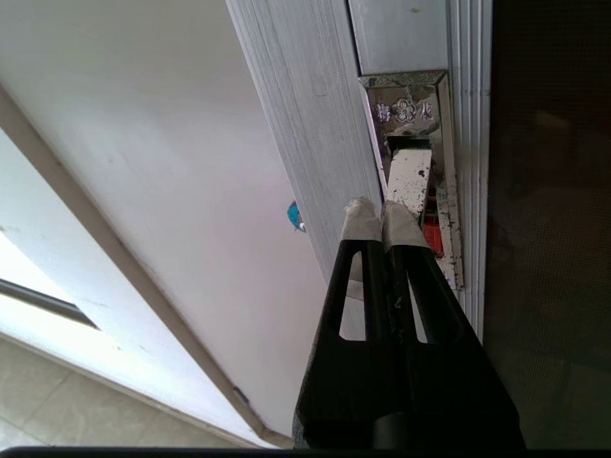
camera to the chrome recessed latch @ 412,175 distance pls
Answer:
~13.4 cm.
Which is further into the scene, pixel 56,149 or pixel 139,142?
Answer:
Pixel 56,149.
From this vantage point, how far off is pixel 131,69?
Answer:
~50.8 cm.
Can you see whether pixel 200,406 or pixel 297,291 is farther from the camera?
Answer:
Pixel 200,406.
